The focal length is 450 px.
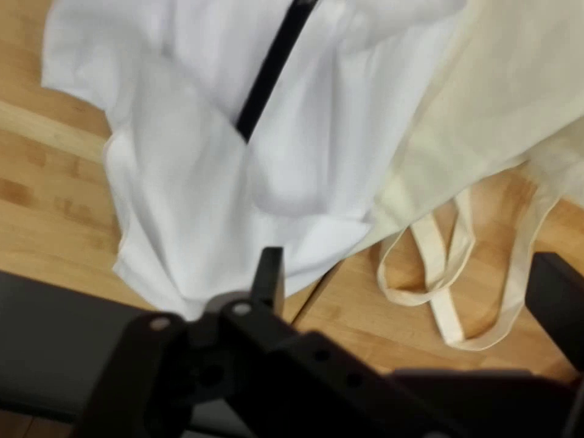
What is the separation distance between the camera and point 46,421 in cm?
223.4

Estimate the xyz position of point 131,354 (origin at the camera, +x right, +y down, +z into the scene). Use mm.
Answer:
(-34, 29, 97)

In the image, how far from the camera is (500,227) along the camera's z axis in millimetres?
458

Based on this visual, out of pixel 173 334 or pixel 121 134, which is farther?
pixel 121 134

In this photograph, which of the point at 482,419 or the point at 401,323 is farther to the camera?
the point at 401,323

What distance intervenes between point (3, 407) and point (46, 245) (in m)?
2.215

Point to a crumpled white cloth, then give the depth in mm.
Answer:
(181,182), 335 mm

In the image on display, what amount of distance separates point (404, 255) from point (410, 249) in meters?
0.010

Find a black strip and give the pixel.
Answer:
[272,73]

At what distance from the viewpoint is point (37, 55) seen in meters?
0.358

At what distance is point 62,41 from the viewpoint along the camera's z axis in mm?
326

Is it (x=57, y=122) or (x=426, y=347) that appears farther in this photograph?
(x=426, y=347)

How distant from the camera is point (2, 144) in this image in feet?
1.329

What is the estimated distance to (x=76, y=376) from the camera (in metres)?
2.157

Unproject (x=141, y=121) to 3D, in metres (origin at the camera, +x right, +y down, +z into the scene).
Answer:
(-0.104, -0.068, 0.320)

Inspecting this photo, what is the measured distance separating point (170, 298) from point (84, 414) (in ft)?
1.022

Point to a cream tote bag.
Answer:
[522, 91]

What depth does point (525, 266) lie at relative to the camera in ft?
1.577

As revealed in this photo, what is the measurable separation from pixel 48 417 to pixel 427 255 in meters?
2.403

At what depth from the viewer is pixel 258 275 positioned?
13.4 centimetres
